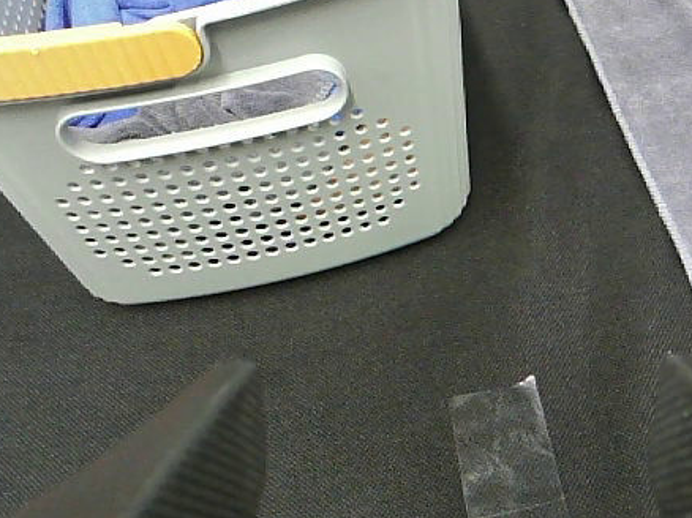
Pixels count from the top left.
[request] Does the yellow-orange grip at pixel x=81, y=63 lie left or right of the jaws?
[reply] left
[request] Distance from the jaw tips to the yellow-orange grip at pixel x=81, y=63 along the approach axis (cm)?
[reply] roughly 19.4 cm
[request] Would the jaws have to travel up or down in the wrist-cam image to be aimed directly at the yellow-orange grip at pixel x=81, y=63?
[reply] up
